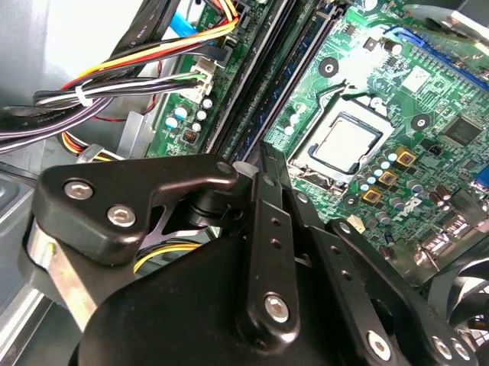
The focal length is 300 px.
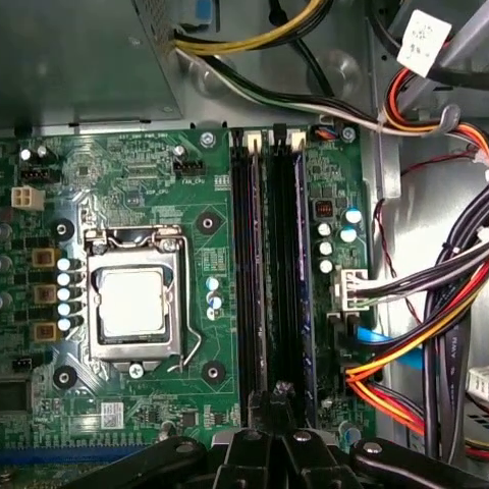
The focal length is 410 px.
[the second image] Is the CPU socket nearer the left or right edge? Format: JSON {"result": "left"}
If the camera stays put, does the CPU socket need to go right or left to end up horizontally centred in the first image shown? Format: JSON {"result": "left"}
